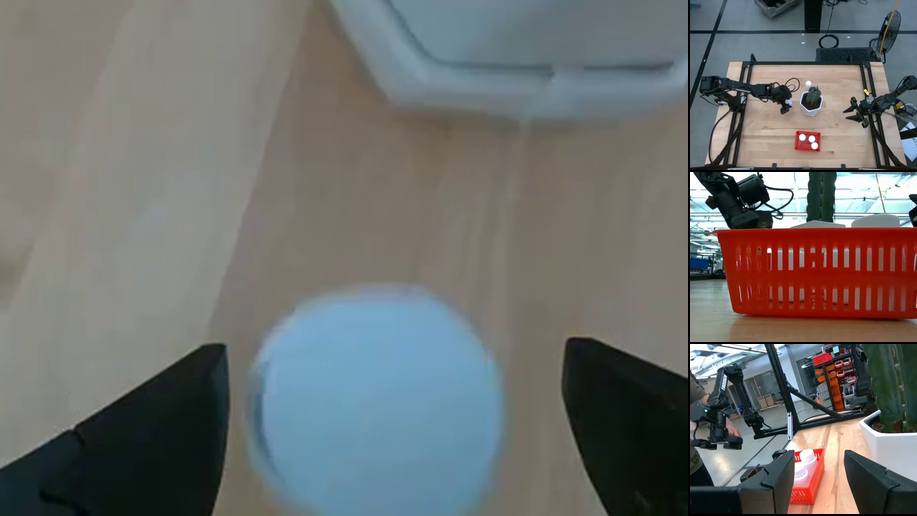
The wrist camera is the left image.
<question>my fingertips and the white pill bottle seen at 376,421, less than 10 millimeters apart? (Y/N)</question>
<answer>N</answer>
